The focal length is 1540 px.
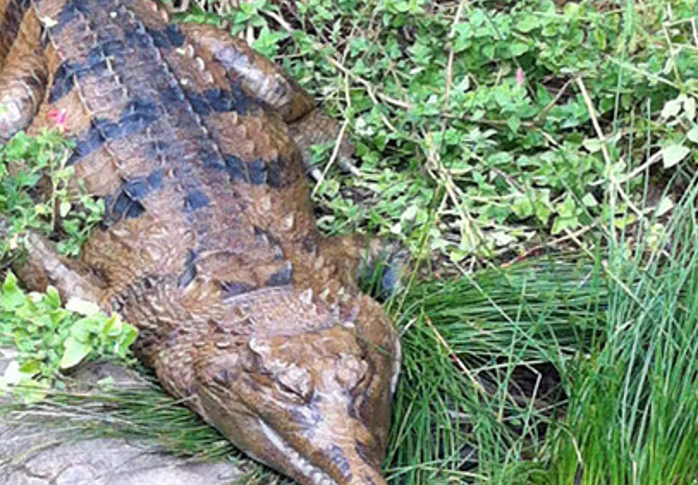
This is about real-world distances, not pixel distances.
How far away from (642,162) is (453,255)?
695mm

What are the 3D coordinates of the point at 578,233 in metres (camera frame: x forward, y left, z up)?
(4.51, -0.66, 0.03)

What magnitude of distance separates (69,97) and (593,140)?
5.30 feet

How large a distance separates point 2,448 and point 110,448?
26cm

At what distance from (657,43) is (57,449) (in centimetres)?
222

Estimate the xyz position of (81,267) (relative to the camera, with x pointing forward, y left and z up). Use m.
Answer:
(4.42, 0.77, -0.07)

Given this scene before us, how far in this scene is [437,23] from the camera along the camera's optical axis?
5.13 m

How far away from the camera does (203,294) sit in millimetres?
4151

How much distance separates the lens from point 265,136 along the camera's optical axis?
4727 mm

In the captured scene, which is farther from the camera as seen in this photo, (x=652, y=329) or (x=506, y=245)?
(x=506, y=245)

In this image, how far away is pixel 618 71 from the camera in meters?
4.67

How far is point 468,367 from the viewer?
13.2 feet

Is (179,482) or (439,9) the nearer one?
(179,482)

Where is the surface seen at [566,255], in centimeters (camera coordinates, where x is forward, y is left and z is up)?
(441, -62, -4)

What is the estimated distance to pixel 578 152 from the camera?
4706 millimetres

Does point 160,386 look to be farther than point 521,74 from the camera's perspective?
No

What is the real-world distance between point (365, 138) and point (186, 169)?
721 millimetres

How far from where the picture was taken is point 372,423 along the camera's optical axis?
372 cm

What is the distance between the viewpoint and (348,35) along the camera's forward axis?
5.29 m

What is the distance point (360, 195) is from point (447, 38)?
634 mm

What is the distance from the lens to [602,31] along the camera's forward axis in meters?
4.78
